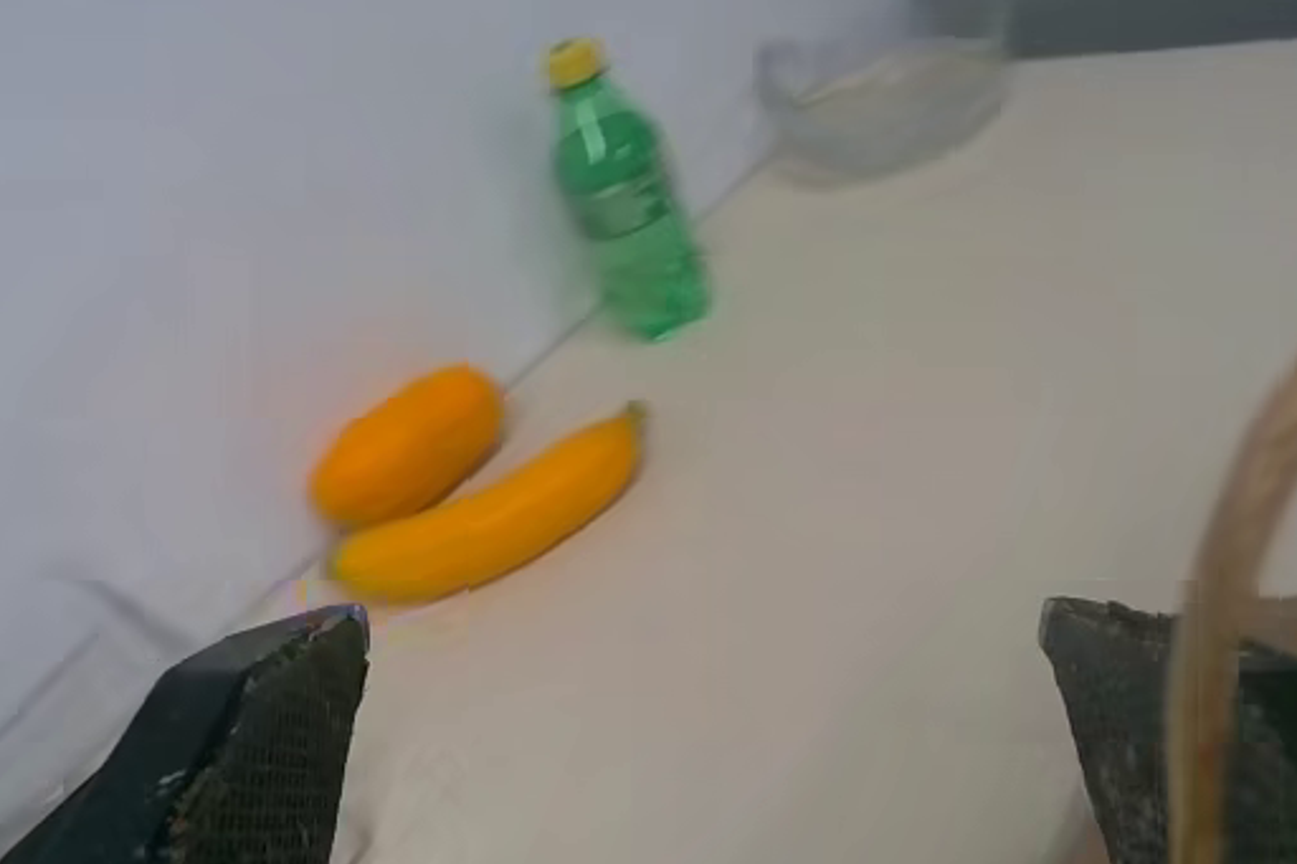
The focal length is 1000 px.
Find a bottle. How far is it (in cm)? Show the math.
Pixel: (611, 171)
Endpoints: (567, 41), (669, 333)
Size in pixels = sqrt((669 - 567)^2 + (333 - 41)^2) = 309 px
Physical size: about 16.0 cm
Distance = focal length * physical size / size in pixels = 1000 * 16.0 / 309 = 51.8 cm
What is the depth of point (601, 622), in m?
0.415
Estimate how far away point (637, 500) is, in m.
0.469
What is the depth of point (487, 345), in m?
0.581
